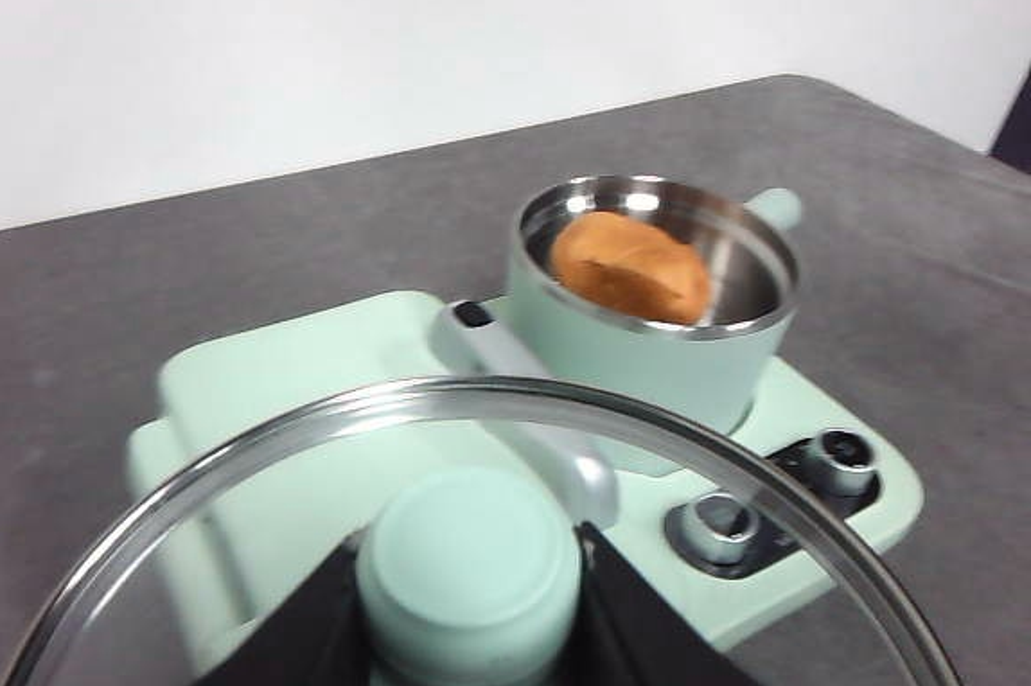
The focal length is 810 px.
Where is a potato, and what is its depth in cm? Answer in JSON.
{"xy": [631, 266], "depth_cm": 44.3}
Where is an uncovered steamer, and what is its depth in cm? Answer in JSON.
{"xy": [652, 333], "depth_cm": 39.1}
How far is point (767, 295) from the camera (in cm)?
46.4
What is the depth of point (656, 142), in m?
0.865
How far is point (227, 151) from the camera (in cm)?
72.2
